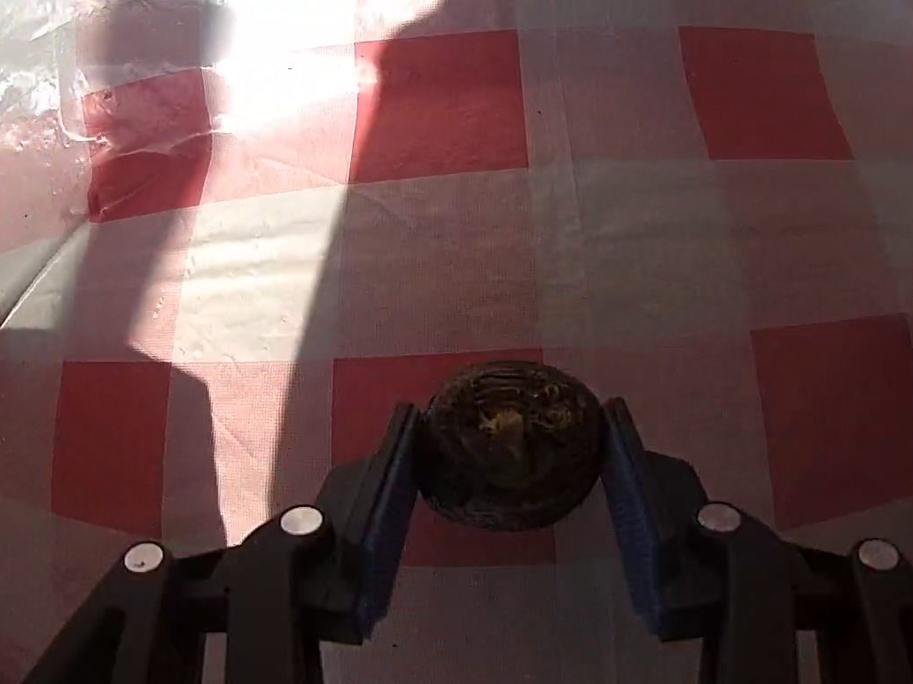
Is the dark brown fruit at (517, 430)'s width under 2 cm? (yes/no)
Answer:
No
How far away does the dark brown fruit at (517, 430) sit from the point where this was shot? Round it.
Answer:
Somewhere near 10 cm.
